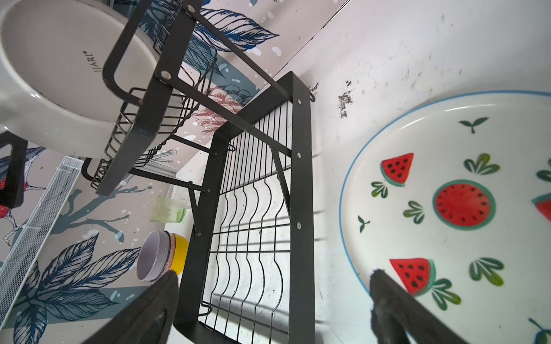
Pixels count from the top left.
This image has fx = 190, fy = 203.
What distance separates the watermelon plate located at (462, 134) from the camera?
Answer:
about 18.4 centimetres
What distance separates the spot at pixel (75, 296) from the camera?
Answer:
about 61.8 centimetres
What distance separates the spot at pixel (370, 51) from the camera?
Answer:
about 31.7 centimetres
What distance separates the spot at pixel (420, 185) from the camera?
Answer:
about 19.7 centimetres
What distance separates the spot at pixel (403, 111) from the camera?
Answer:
about 25.0 centimetres
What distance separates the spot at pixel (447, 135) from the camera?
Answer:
about 19.2 centimetres
